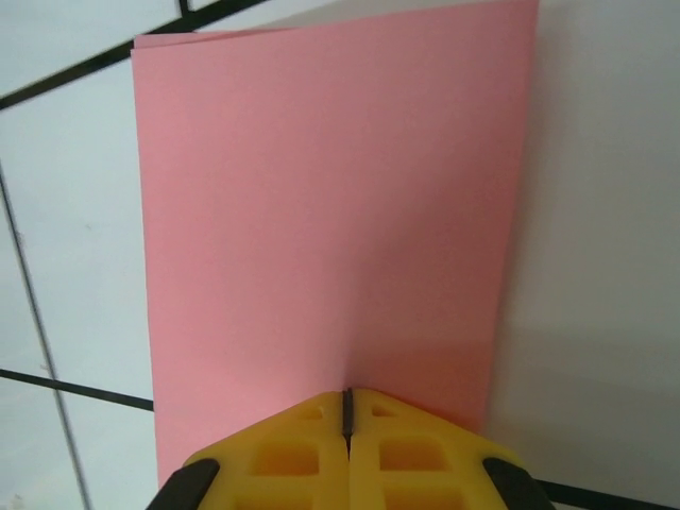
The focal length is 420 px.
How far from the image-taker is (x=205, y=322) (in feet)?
0.358

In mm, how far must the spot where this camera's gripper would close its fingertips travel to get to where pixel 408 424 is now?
22

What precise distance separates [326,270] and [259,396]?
1.62 inches

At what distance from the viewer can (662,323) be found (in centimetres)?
6.3

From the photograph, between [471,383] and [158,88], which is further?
[158,88]

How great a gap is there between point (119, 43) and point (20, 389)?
0.151 meters

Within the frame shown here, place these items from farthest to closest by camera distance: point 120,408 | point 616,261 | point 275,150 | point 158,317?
point 120,408
point 158,317
point 275,150
point 616,261

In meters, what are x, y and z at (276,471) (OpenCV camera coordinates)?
(-0.011, 0.036, 0.072)

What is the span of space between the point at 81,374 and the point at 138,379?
0.108 feet

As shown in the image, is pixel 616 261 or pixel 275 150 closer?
pixel 616 261

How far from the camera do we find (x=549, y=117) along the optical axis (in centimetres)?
6.4

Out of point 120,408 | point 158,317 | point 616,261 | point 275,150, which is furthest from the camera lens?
point 120,408

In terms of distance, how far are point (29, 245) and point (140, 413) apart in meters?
0.071

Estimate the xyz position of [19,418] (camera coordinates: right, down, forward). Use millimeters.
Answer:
(-139, 69, 181)

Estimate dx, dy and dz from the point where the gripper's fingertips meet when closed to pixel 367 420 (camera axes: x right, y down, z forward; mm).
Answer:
(3, -5, -18)

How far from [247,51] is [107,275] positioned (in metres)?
0.082

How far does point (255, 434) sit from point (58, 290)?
11.0cm

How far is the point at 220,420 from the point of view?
11.6 centimetres

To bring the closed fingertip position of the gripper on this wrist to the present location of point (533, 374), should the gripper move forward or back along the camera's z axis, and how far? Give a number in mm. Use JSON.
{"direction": "back", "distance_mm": 19}

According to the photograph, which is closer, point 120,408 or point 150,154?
point 150,154

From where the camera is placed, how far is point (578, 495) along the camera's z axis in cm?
7.5

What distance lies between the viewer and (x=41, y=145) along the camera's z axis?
5.07 inches

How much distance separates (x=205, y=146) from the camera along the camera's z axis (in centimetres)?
9.6

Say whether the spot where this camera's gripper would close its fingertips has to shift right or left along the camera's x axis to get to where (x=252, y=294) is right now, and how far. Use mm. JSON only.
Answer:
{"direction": "left", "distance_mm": 23}

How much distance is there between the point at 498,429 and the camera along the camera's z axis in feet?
0.260

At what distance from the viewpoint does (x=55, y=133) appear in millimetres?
124

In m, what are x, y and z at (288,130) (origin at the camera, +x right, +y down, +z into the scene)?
(-0.010, -0.026, 0.085)
